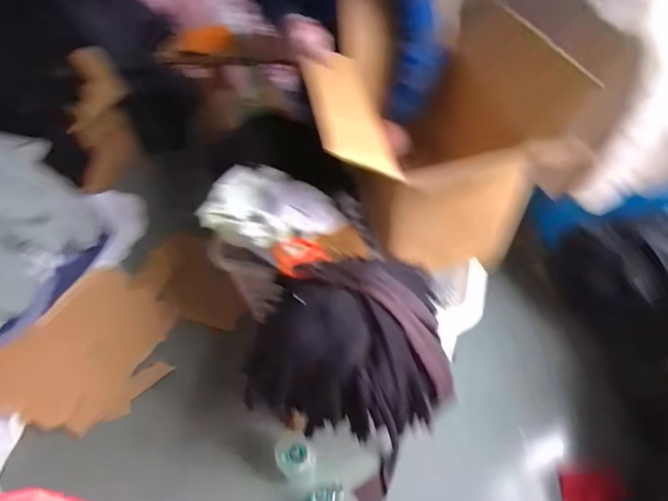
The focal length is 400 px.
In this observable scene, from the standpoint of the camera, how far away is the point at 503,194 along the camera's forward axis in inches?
31.39

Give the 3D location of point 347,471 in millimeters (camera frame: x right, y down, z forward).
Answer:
(32, 541, 970)

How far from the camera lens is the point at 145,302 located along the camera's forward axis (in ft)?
4.63

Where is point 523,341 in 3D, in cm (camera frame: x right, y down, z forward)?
(48.3, 23.2, 101.0)

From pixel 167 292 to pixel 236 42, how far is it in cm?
96.9

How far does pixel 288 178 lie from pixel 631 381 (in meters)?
0.86

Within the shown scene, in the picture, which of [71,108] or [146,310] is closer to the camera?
[146,310]

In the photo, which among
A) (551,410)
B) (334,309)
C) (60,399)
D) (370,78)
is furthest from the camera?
(60,399)

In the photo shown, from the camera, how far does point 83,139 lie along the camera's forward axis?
1586 mm

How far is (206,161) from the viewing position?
1610mm

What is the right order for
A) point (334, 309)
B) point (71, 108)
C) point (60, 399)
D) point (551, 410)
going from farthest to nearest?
point (71, 108), point (60, 399), point (551, 410), point (334, 309)

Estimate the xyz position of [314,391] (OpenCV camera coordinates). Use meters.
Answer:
(-0.029, 0.214, 0.600)

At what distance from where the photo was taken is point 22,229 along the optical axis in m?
1.14

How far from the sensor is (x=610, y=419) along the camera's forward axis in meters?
0.85

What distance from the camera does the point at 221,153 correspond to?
1561mm

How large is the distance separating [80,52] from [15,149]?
20.19 inches

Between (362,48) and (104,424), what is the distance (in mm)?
1199

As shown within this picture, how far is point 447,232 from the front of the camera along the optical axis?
873 mm

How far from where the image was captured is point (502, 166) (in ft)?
2.46

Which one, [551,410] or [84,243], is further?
[84,243]

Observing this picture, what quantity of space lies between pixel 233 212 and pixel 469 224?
19.72 inches

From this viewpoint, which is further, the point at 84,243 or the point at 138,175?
the point at 138,175

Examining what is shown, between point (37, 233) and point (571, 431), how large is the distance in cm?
152.0
